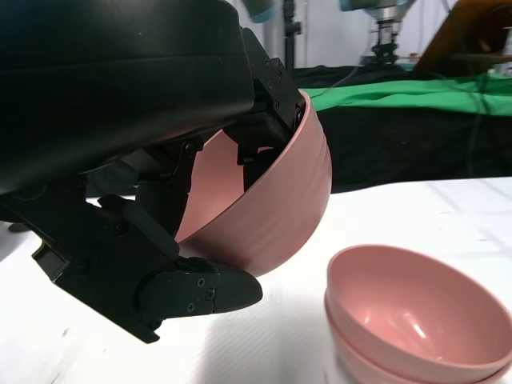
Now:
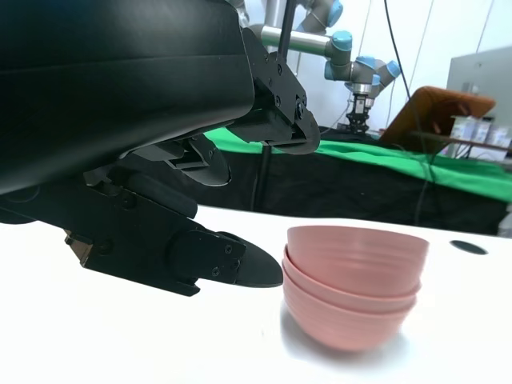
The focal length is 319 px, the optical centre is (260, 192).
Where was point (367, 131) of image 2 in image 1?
[396, 61]
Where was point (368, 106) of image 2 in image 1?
[395, 32]
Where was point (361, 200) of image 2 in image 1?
[403, 149]
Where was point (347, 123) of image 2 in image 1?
[372, 55]
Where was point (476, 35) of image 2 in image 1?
out of view
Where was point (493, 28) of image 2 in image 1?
out of view
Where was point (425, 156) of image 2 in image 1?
[474, 84]
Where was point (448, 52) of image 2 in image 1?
out of view
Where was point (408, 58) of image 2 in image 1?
out of view
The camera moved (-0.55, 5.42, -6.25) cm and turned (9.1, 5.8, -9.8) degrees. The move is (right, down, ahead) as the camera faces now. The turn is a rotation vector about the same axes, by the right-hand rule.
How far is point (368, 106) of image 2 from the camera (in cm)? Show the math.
Same point in image 1: (395, 32)
Lens distortion: small
With the camera's turn undone = (395, 32) rotated by (-9.1, -5.8, 9.8) degrees = (371, 115)
Parallax in y = 115 - 106 = 9 px, too small to triangulate
Depth by eye ~ 134.3 cm
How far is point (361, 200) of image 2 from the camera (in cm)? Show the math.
Same point in image 1: (403, 149)
Lens distortion: small
With the camera's turn undone = (403, 149) rotated by (-9.1, -5.8, 9.8) degrees = (366, 222)
Parallax in y = 222 - 200 = 22 px
Pixels from centre = 222 - 192 = 30 px
Depth = (focal length * move down - pixels from centre * move ahead) / parallax = (319 * 5.42 - 30 * (-6.25)) / 22 = (1728.98 - (-187.5)) / 22 = 1916.48 / 22 = 87.1 cm
